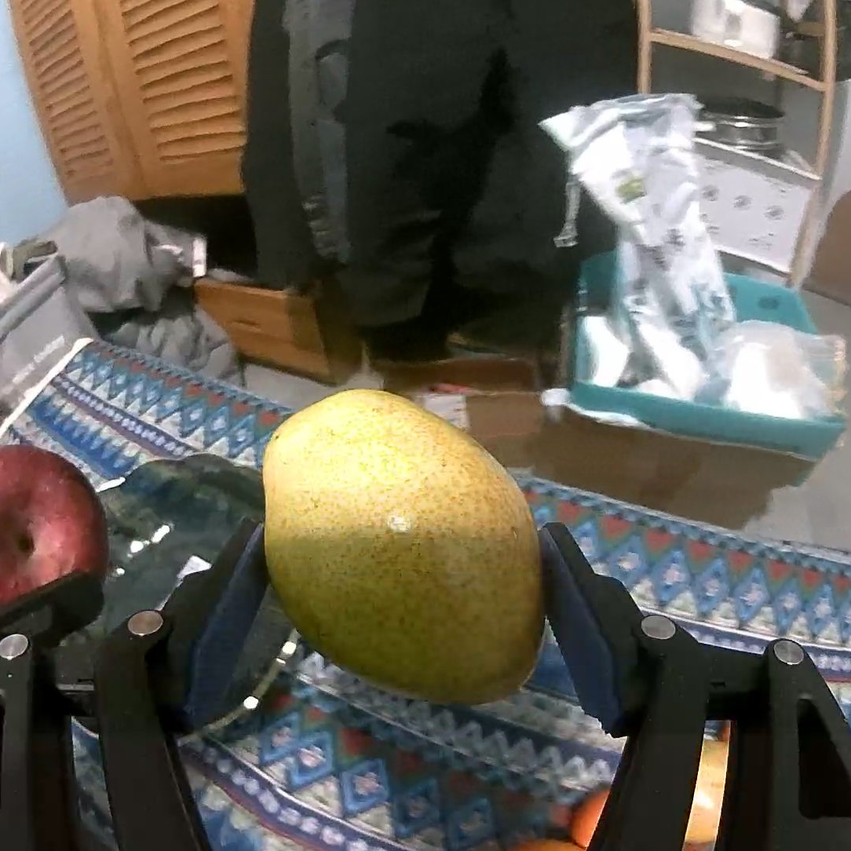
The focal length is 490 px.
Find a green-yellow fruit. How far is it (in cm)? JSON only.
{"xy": [402, 545], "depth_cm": 8.7}
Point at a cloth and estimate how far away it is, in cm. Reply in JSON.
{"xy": [349, 790], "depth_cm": 21.5}
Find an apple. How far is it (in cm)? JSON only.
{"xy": [18, 520], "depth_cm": 11.5}
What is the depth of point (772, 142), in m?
0.515
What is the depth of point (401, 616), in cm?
8.5
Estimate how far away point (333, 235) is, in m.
0.615
